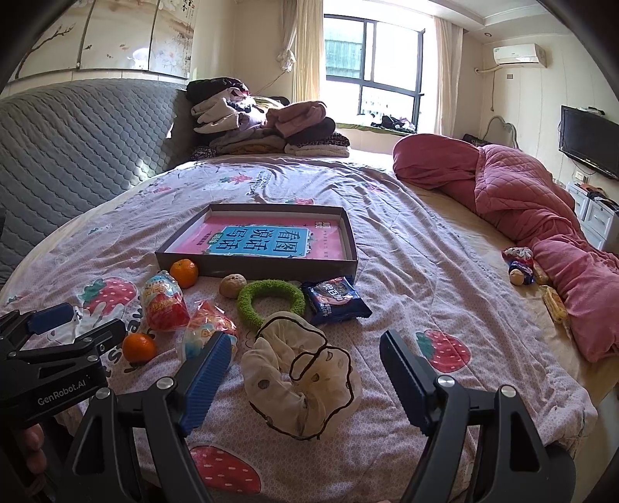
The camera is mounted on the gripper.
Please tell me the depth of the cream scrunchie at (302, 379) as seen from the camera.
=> 17.4 centimetres
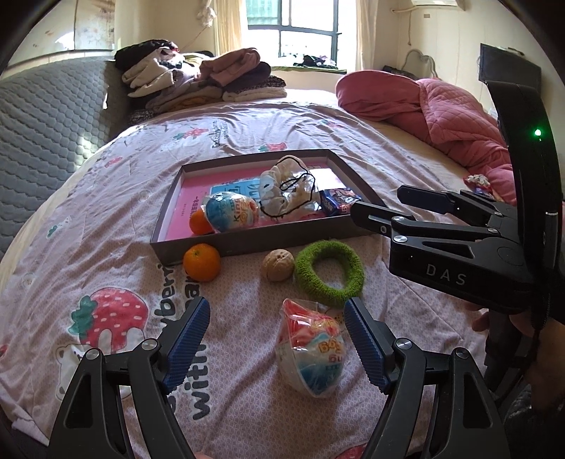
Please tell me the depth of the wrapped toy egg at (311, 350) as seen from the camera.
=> 13.2 centimetres
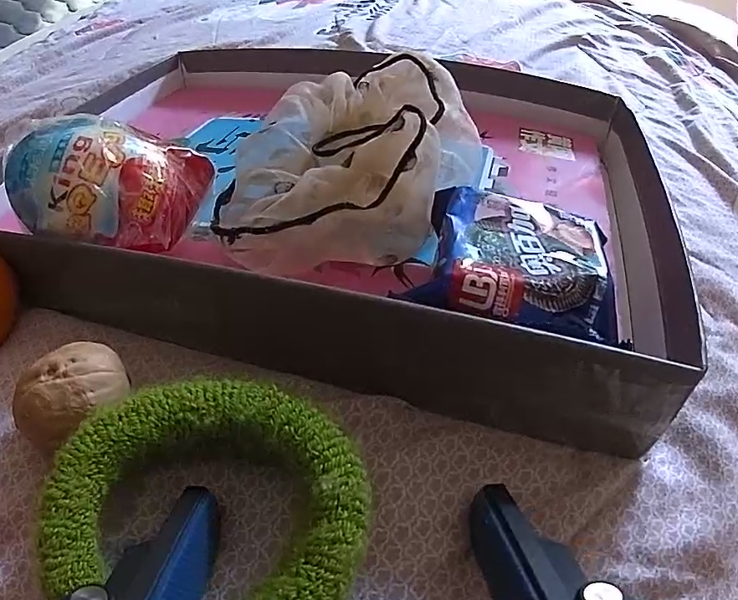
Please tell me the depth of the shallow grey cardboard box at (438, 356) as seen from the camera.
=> 12.8 centimetres
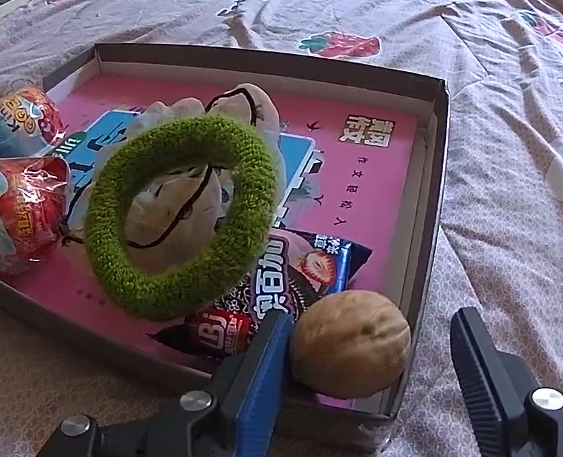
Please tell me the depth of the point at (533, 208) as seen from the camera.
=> 20.5 centimetres
